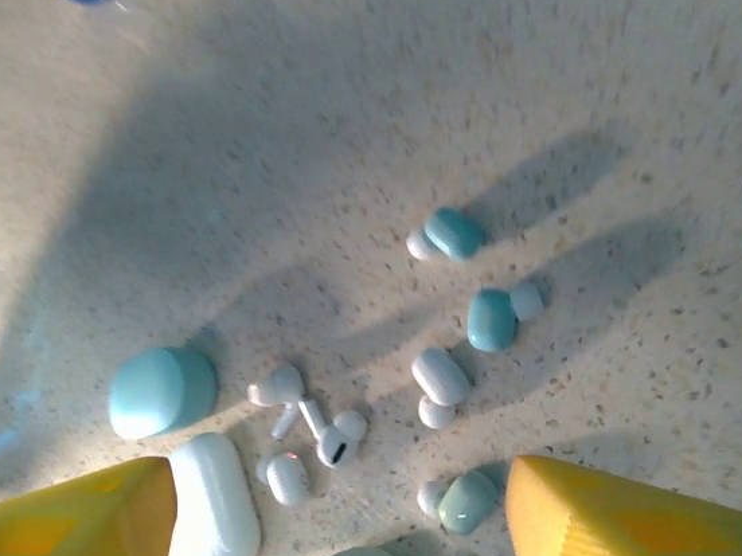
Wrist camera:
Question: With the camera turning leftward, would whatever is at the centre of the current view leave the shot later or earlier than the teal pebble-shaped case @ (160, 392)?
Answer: earlier

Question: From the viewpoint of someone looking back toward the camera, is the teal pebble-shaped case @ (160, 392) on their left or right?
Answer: right

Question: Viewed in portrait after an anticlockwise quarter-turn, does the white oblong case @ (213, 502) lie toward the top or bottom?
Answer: bottom

